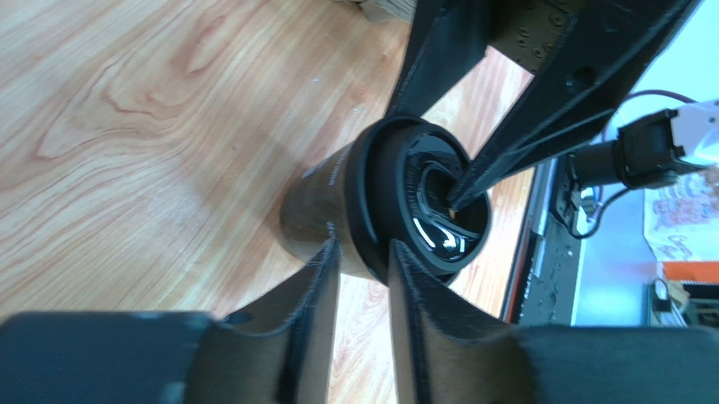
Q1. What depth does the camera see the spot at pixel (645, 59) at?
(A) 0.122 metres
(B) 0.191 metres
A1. A

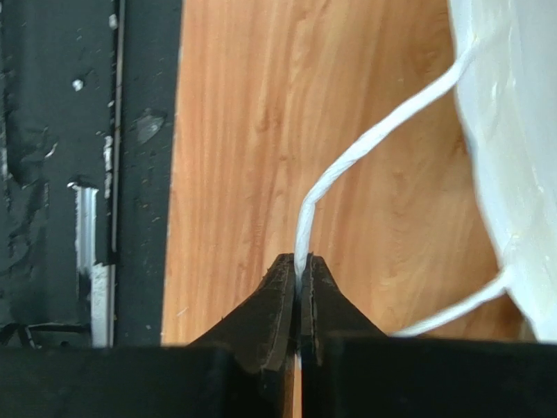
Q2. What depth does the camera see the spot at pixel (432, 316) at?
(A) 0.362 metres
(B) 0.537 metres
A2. A

